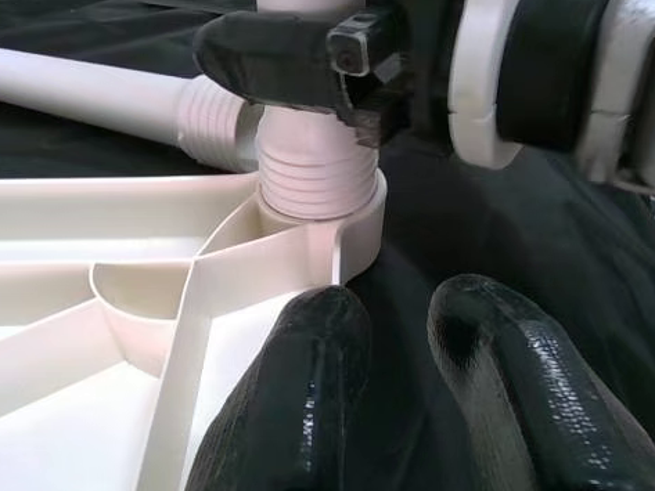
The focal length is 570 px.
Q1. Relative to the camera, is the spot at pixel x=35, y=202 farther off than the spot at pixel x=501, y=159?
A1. Yep

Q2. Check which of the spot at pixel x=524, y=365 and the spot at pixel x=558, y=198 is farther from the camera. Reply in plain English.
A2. From the camera's viewpoint, the farther of the spot at pixel x=524, y=365 and the spot at pixel x=558, y=198 is the spot at pixel x=558, y=198.

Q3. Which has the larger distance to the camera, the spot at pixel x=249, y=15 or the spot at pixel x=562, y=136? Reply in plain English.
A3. Depth comparison of the spot at pixel x=249, y=15 and the spot at pixel x=562, y=136: the farther is the spot at pixel x=249, y=15.

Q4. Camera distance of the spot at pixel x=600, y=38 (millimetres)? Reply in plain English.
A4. The spot at pixel x=600, y=38 sits 119 mm from the camera.

